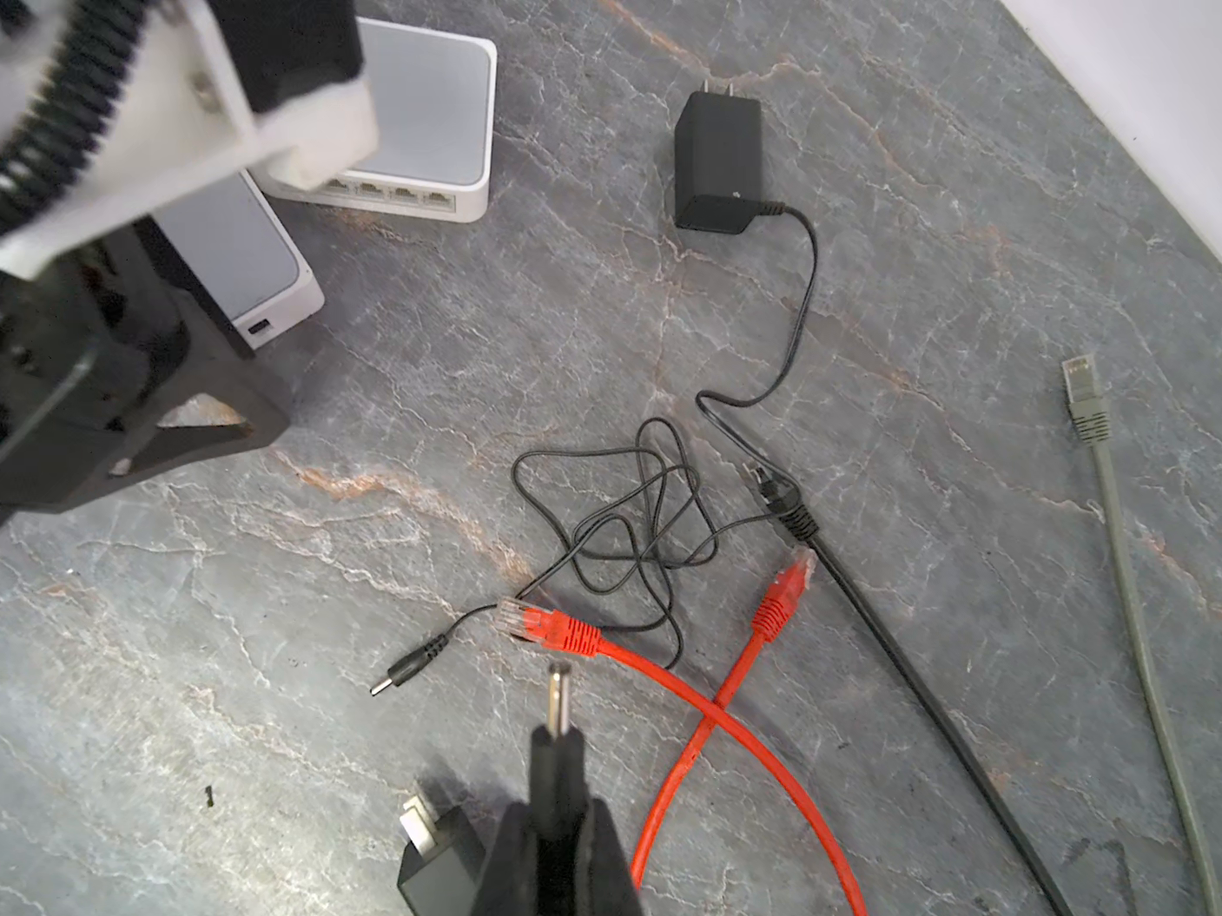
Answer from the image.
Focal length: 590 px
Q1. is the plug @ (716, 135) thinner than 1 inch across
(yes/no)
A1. No

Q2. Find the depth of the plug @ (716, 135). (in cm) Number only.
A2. 26

